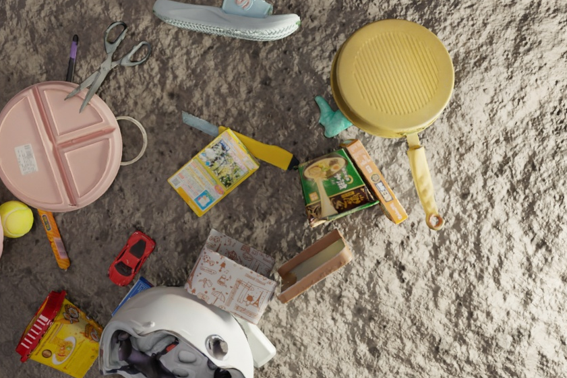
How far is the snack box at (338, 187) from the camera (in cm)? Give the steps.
Edges: (310, 225), (377, 199)
True size ≈ 11.9 cm
Size in pixels = √((377 − 310)² + (225 − 199)²) = 72 px
Focal length ≈ 620 px
Distance = focal length × true size ÷ size in pixels = 620 × 11.9 ÷ 72 = 102.5 cm
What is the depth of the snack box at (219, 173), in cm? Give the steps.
Edges: (183, 199), (244, 146)
True size ≈ 14.0 cm
Size in pixels = √((244 − 183)² + (199 − 146)²) = 81 px
Distance = focal length × true size ÷ size in pixels = 620 × 14.0 ÷ 81 = 107.2 cm
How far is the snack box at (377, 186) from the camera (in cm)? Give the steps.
Edges: (348, 139), (401, 222)
True size ≈ 16.5 cm
Size in pixels = √((401 − 348)² + (222 − 139)²) = 98 px
Distance = focal length × true size ÷ size in pixels = 620 × 16.5 ÷ 98 = 104.4 cm
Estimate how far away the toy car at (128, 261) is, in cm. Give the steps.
Edges: (148, 235), (114, 283)
True size ≈ 10.4 cm
Size in pixels = √((148 − 114)² + (283 − 235)²) = 59 px
Distance = focal length × true size ÷ size in pixels = 620 × 10.4 ÷ 59 = 109.3 cm
